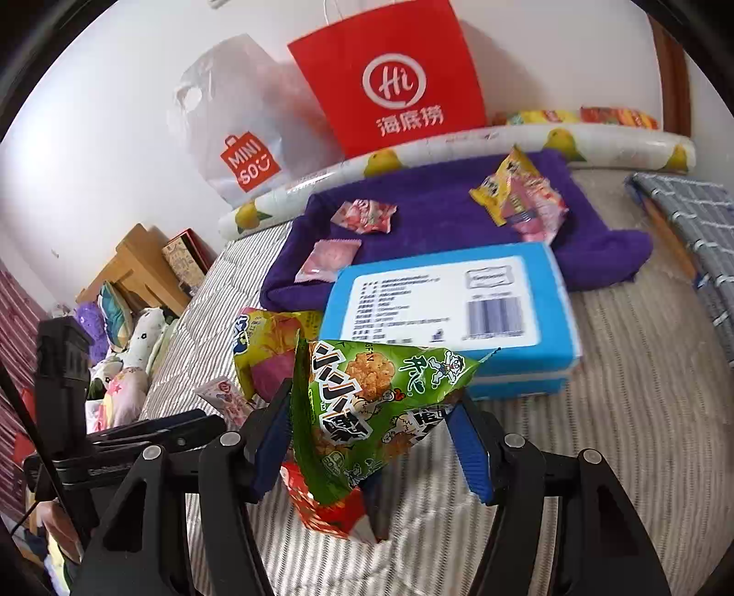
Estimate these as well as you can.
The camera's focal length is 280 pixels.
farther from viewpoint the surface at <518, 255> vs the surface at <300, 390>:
surface at <518, 255>
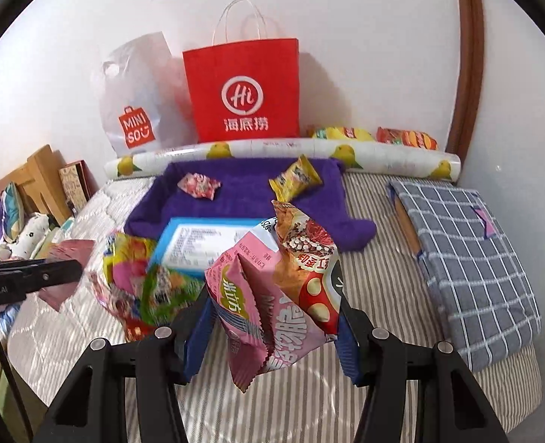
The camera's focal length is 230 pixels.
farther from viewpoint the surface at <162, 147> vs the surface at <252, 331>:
surface at <162, 147>
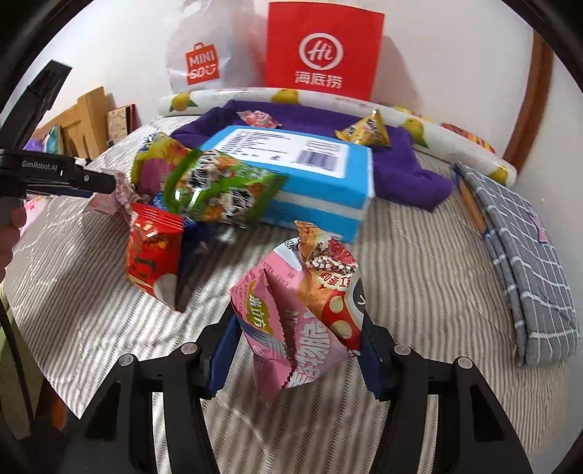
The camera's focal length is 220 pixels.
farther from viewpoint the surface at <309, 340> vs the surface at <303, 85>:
surface at <303, 85>
